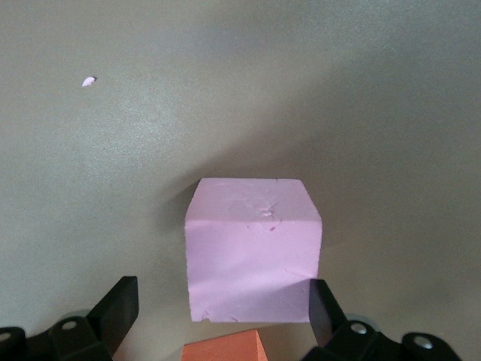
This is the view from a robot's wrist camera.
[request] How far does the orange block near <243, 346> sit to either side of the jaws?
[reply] Estimate: 1.0 centimetres to the right.
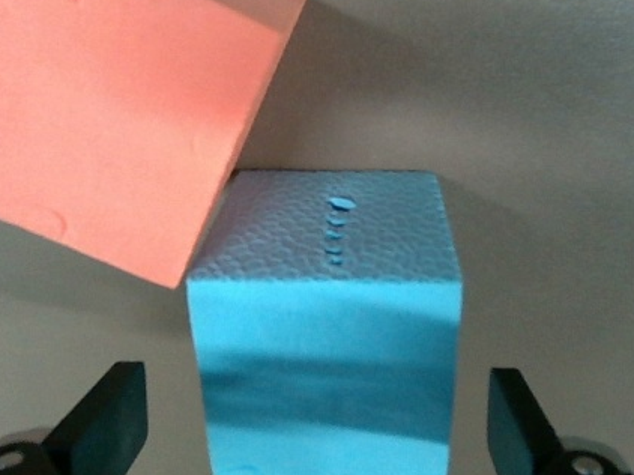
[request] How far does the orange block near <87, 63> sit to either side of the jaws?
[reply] Estimate: 3.8 centimetres to the left.
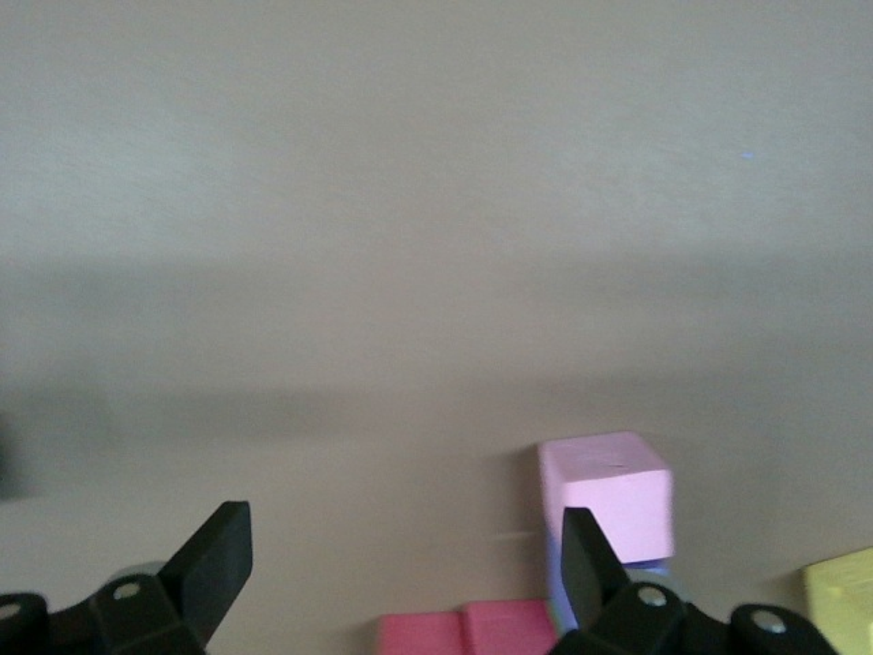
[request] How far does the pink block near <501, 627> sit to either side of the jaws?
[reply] Estimate: 5.2 centimetres to the right.
